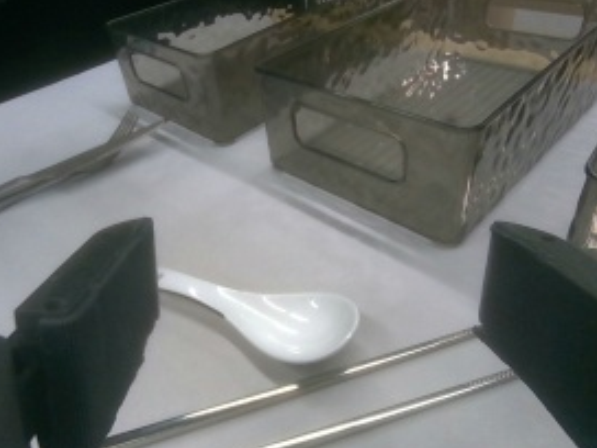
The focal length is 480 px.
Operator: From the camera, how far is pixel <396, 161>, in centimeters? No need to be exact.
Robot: 28 centimeters
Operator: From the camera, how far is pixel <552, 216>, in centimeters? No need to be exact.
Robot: 29 centimeters
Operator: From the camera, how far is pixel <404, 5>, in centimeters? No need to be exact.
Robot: 40 centimeters
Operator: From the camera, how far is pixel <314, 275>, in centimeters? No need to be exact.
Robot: 27 centimeters
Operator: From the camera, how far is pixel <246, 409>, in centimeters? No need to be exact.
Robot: 21 centimeters
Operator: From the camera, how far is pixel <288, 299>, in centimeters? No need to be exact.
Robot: 24 centimeters
